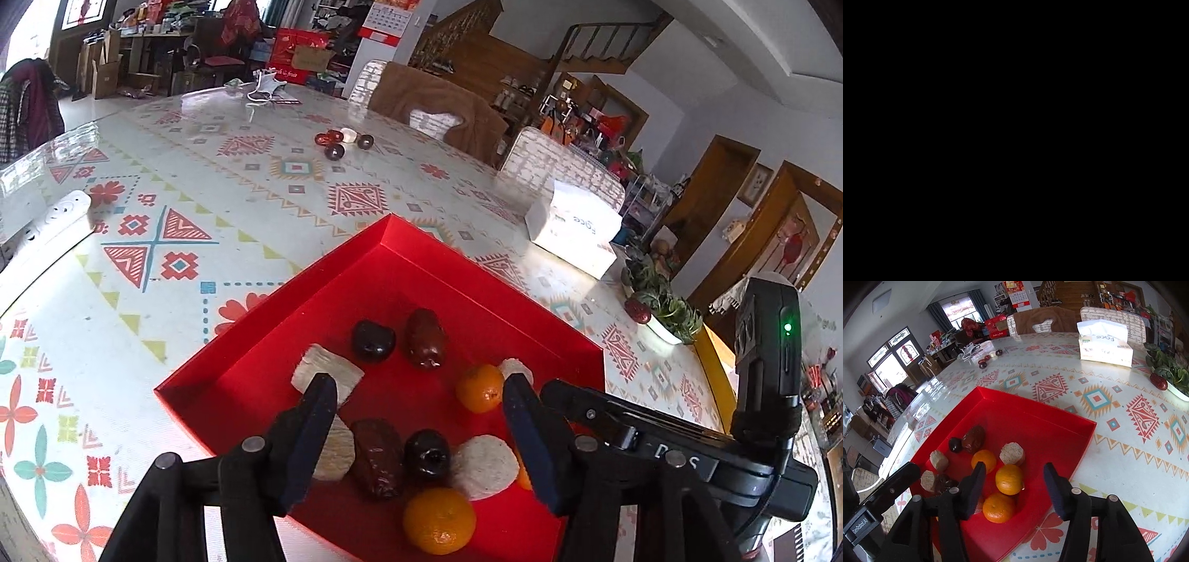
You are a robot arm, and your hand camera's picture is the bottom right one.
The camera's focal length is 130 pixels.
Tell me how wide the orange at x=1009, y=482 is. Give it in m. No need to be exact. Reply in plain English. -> About 0.03 m.
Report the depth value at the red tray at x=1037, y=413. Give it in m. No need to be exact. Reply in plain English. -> Roughly 0.19 m from the viewpoint.
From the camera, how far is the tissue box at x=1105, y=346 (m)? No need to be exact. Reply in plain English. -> Approximately 0.20 m.
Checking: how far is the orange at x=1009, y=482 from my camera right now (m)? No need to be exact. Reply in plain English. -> Close to 0.13 m.
